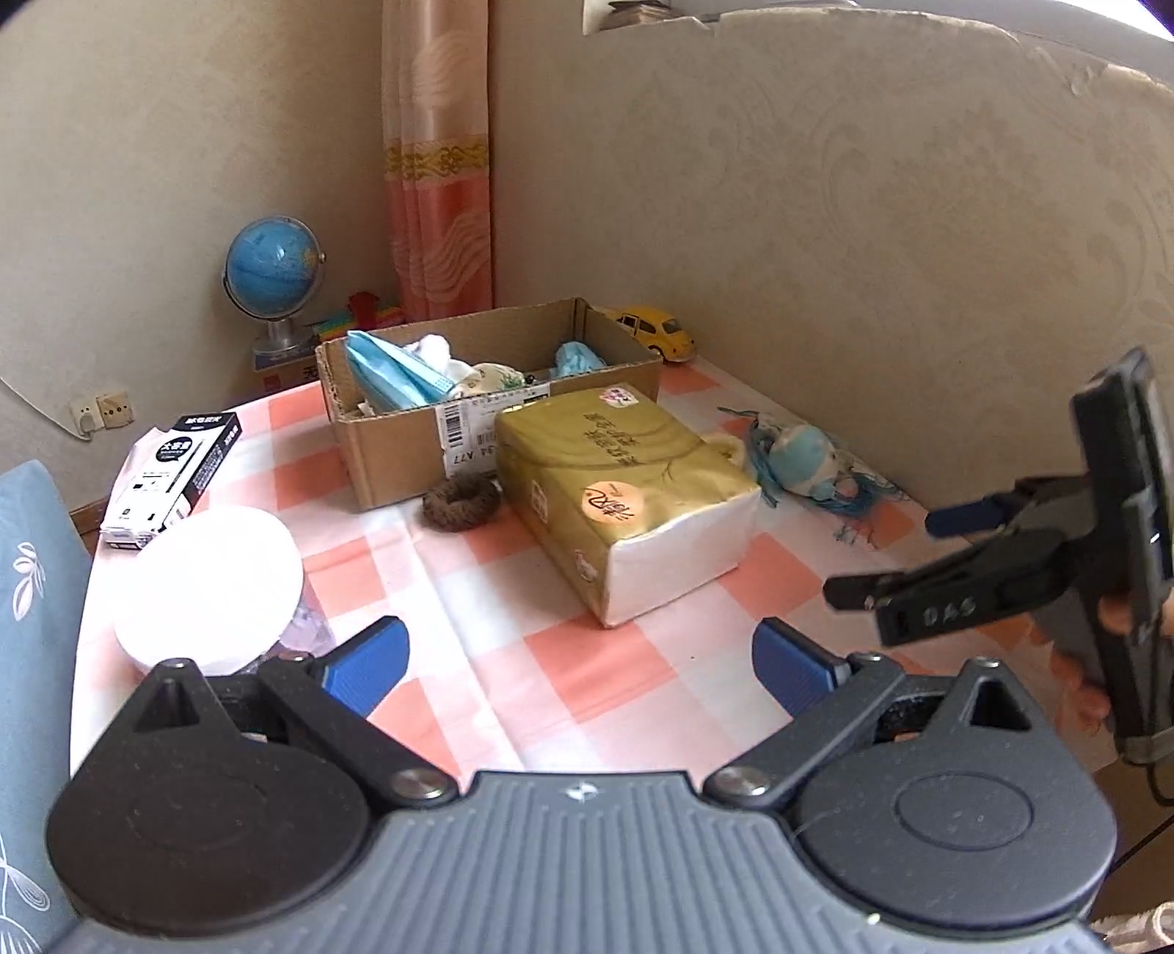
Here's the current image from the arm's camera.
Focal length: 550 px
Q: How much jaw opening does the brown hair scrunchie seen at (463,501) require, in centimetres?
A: 5.2 centimetres
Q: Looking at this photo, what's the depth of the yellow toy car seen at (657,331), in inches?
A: 20.4 inches
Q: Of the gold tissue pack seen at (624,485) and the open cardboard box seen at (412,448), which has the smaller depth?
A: the gold tissue pack
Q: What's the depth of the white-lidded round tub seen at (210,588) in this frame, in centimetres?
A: 19.5 centimetres
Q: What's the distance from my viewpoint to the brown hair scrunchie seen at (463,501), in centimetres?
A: 34.9 centimetres
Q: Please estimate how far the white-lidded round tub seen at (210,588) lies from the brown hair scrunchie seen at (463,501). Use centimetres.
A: 17.9 centimetres
